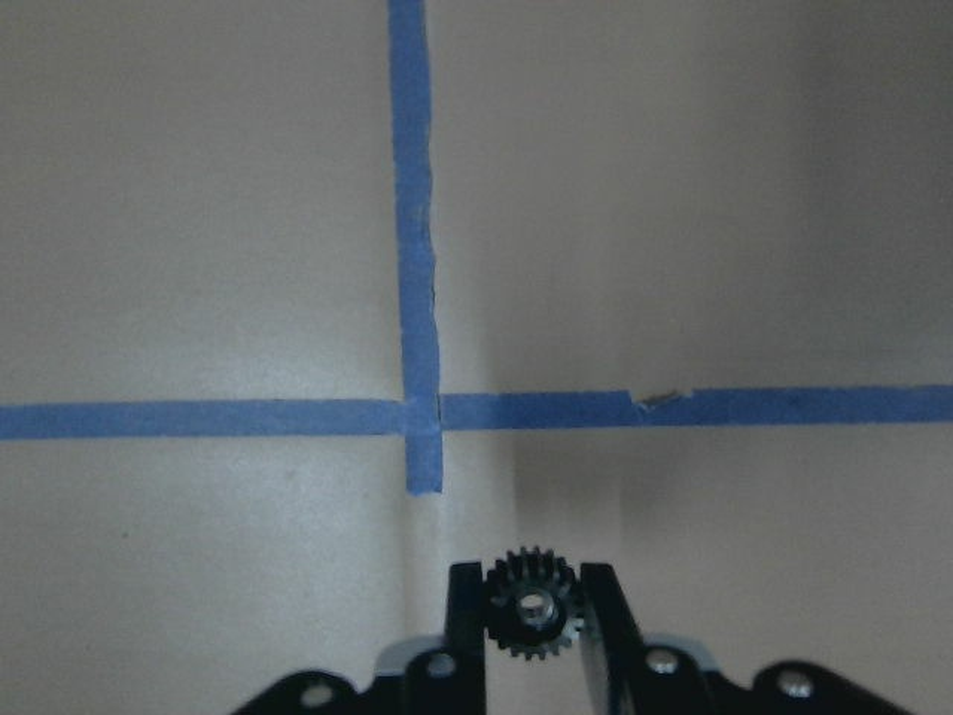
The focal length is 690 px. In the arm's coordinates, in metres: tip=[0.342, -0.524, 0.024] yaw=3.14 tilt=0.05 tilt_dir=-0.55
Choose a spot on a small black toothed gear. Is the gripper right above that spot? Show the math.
Small black toothed gear: at (533, 595)
Spot straight below the gripper: (530, 606)
Error right in the image ≈ 0.001 m
Error up in the image ≈ 0.007 m
Image right, in the arm's axes = (cos(yaw), sin(yaw)) = (cos(3.14), sin(3.14)) = (-1.000, 0.002)
Image up, in the arm's axes = (-sin(yaw), cos(yaw)) = (-0.002, -1.000)
Move = error right × image right + error up × image up = 0.001 × (-1.000, 0.002) + 0.007 × (-0.002, -1.000) = (-0.001, -0.007) m
New position = tip + move = (0.342, -0.524) + (-0.001, -0.007) = (0.341, -0.531) m
Length of the move = √((-0.001)² + (-0.007)²) = 0.007 m
Lined up (within 0.02 m)? 0.007 < 0.02, so yes
